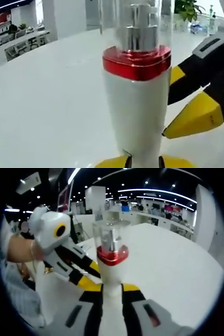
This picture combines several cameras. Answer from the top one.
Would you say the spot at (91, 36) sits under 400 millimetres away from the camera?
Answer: no
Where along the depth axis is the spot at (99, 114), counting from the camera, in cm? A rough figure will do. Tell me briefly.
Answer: Measured from the camera, the spot at (99, 114) is 23 centimetres away.
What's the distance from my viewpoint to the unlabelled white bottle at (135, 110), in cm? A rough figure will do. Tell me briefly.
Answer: The depth of the unlabelled white bottle at (135, 110) is 9 centimetres.
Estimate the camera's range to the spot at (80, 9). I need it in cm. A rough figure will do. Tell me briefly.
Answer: From the viewpoint of this photo, the spot at (80, 9) is 254 centimetres away.
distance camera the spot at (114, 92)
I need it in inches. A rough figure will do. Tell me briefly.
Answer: In camera coordinates, the spot at (114, 92) has a depth of 3 inches.
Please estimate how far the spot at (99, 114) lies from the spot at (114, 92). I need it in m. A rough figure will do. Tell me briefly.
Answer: The distance separating the spot at (99, 114) and the spot at (114, 92) is roughly 0.15 metres.
